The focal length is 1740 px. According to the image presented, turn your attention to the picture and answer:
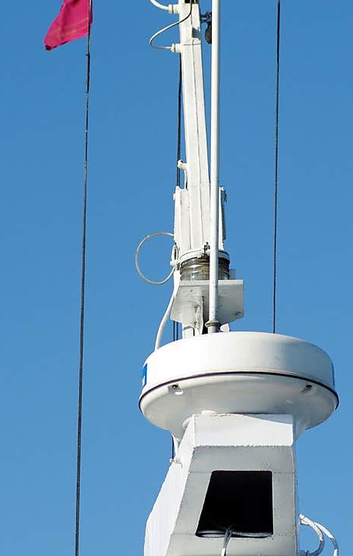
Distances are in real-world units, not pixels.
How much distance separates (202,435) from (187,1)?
17.6 feet

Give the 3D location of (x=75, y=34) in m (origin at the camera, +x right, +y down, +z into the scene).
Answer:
(-1.11, -2.69, 19.19)

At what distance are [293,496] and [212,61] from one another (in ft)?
13.6

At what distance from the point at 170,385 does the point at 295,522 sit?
1496 millimetres

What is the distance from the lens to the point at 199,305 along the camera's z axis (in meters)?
15.7

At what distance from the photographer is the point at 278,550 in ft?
47.0

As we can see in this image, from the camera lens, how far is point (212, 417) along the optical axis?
1393cm

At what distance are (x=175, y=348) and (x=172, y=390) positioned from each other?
36 cm

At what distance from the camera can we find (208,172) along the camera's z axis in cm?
1638

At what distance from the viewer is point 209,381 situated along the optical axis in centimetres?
1398

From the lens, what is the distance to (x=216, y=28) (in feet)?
51.3

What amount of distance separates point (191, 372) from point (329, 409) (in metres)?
1.31

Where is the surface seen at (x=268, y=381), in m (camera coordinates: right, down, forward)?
(0.74, 0.83, 13.95)

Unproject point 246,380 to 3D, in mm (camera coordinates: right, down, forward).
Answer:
(561, 821, 13911)

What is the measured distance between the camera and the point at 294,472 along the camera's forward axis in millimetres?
13844

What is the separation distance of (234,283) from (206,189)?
118 centimetres

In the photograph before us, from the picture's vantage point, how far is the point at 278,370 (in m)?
14.0

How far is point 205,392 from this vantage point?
553 inches
